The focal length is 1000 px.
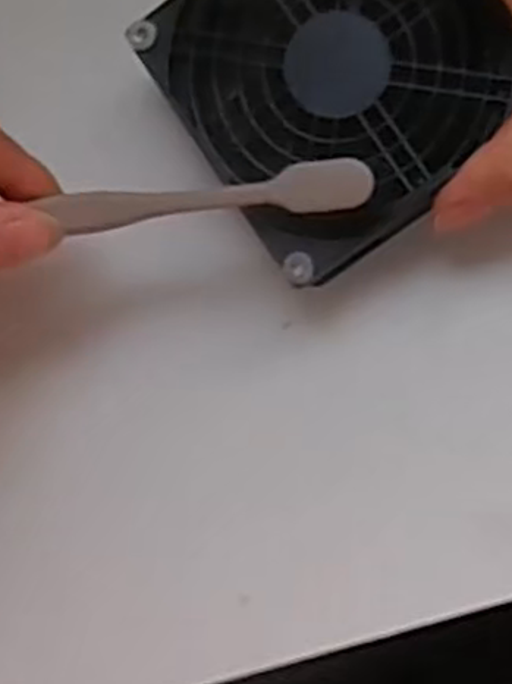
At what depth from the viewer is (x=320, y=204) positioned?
0.876ft

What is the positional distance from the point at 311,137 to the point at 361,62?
26mm

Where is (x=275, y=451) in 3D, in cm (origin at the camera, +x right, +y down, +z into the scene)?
(0.7, 3.4, 31.9)

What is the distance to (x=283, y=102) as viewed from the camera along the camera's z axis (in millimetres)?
282

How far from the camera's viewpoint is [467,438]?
0.996ft

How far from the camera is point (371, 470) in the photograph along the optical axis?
31.2 cm

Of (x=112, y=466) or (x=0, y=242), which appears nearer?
(x=0, y=242)

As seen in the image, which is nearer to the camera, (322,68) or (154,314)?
(322,68)

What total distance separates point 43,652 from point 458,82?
0.223 metres

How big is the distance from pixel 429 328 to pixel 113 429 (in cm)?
10.7

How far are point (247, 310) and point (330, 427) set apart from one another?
1.76 inches

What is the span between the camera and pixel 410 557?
1.017 ft

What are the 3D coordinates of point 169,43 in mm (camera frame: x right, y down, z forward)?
(-26, -88, 289)

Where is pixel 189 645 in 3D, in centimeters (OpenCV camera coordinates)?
(-1.9, 9.3, 32.9)

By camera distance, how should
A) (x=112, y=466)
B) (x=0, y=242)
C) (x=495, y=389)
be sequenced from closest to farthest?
(x=0, y=242) < (x=495, y=389) < (x=112, y=466)

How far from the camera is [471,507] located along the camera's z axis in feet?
1.000

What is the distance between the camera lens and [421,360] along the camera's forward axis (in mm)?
305

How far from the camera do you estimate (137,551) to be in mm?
333

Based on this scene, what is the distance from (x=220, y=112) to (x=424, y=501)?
0.433 ft

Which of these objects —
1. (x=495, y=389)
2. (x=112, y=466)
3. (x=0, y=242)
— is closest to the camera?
(x=0, y=242)

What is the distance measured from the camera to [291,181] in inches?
10.62
